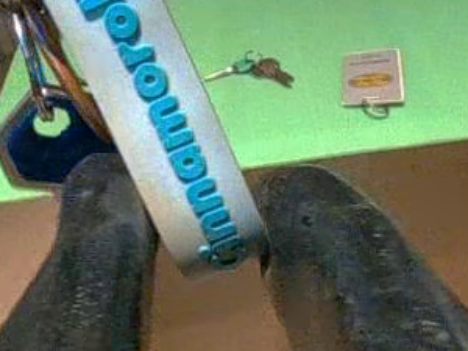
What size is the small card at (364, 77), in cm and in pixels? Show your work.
Physical size ≈ 4.9 cm
Edge pixels: (342, 77), (401, 77)
Size in pixels = 401 - 342 = 59 px
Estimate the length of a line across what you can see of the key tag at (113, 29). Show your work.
Physical size ≈ 1.3 cm
Edge pixels: (72, 50), (163, 5)
Size in pixels = sqrt((163 - 72)^2 + (50 - 5)^2) = 102 px
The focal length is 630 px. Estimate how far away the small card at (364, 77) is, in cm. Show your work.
Depth = focal length * physical size / size in pixels = 630 * 4.9 / 59 = 52.3 cm
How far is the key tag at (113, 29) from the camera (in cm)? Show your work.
Depth = focal length * physical size / size in pixels = 630 * 1.3 / 102 = 8.0 cm
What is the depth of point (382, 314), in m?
0.063
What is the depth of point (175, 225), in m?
0.087
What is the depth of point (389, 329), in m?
0.061
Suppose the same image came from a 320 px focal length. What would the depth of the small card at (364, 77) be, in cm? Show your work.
Depth = focal length * physical size / size in pixels = 320 * 4.9 / 59 = 26.6 cm
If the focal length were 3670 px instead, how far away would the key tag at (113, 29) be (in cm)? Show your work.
Depth = focal length * physical size / size in pixels = 3670 * 1.3 / 102 = 46.8 cm
